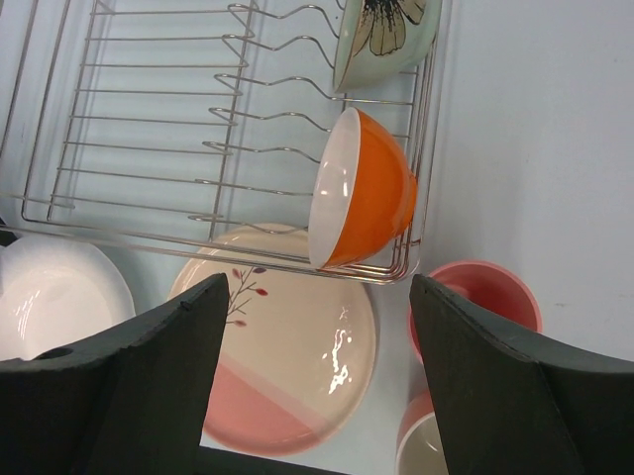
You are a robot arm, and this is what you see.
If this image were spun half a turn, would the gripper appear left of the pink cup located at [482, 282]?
No

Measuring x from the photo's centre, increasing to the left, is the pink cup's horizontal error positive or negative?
Negative

